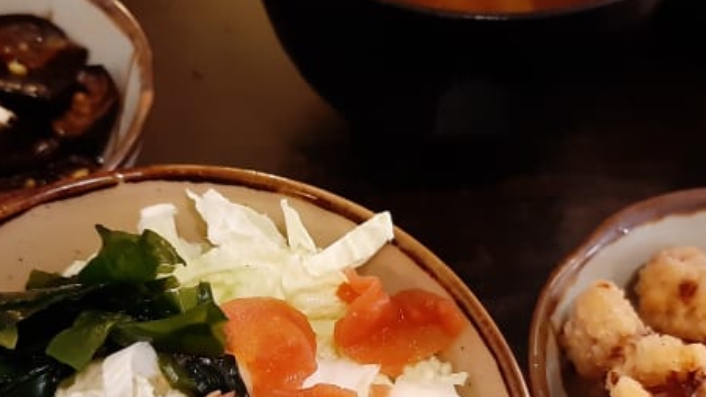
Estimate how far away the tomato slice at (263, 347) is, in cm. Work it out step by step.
Opposite edges: (260, 297), (260, 396)
Real size ≈ 2.1 cm
Size in the image = 396 − 297 = 99 px
Focal length ≈ 980 px
Distance from the camera = focal length × real size / size in the image = 980 × 2.1 / 99 = 20.8 cm
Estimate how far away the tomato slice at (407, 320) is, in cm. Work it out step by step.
Opposite edges: (338, 292), (465, 324)
Real size ≈ 2.8 cm
Size in the image = √((465 − 338)² + (324 − 292)²) = 131 px
Distance from the camera = focal length × real size / size in the image = 980 × 2.8 / 131 = 20.9 cm
